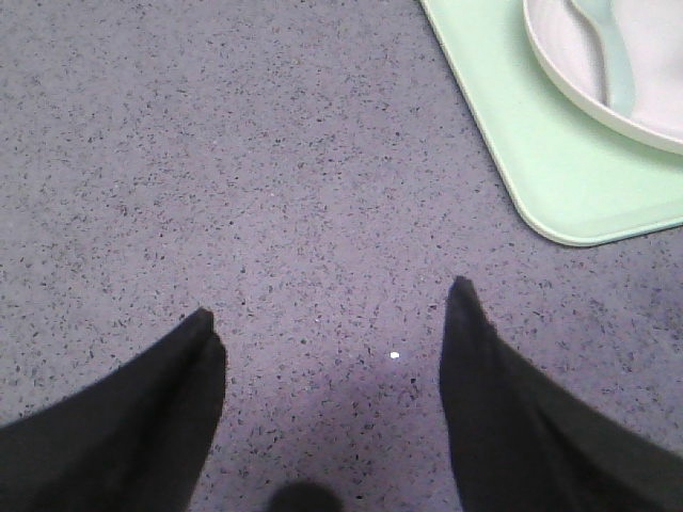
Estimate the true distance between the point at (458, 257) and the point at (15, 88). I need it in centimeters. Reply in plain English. distance from the point at (458, 257) to the point at (15, 88) is roughly 32.3 cm
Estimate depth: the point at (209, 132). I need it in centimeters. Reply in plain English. The range from the camera to the point at (209, 132) is 34.6 cm.
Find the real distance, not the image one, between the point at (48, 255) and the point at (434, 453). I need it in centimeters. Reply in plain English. The 3D distance between the point at (48, 255) and the point at (434, 453) comes to 23.8 cm.
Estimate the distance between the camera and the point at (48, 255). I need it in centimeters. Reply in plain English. By my estimate, the point at (48, 255) is 30.4 cm from the camera.
